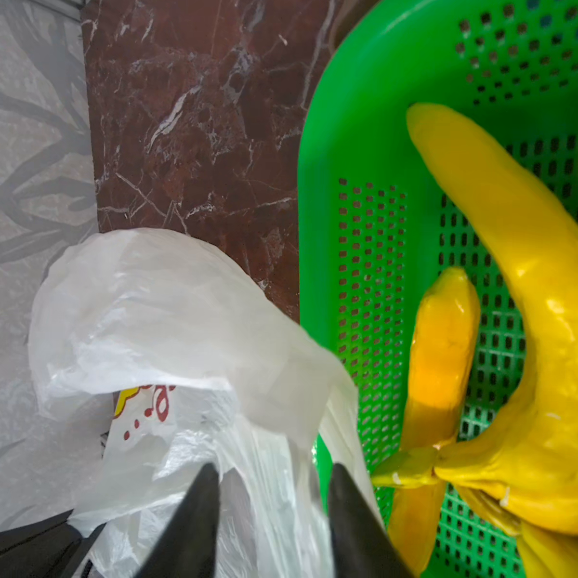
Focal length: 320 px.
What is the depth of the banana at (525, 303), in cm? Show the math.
Physical size ≈ 13.8 cm
Endpoints: (514, 160), (541, 489)
Size in the image = √((541 - 514)² + (489 - 160)²) = 330 px
Depth = focal length × physical size / size in the image = 320 × 13.8 / 330 = 13.4 cm
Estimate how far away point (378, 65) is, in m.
0.149
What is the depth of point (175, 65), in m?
0.370
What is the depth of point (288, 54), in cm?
27.7
